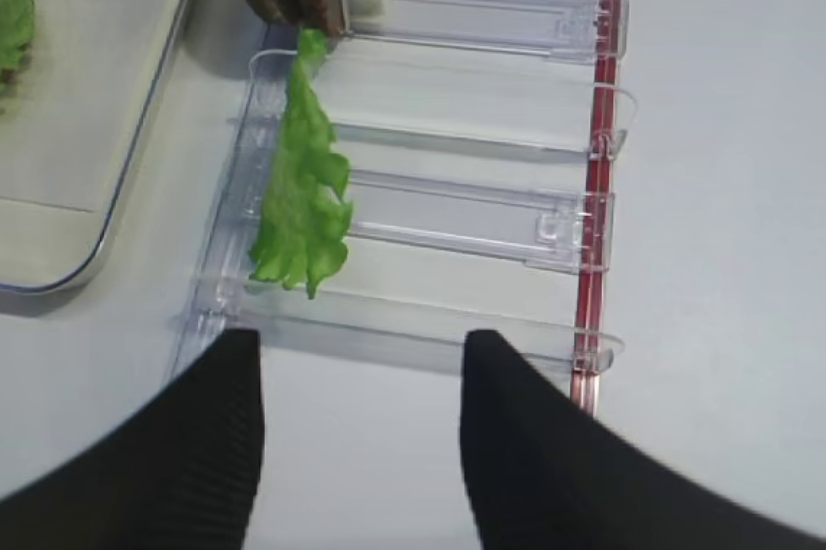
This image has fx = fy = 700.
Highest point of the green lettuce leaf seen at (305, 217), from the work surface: 11 centimetres.
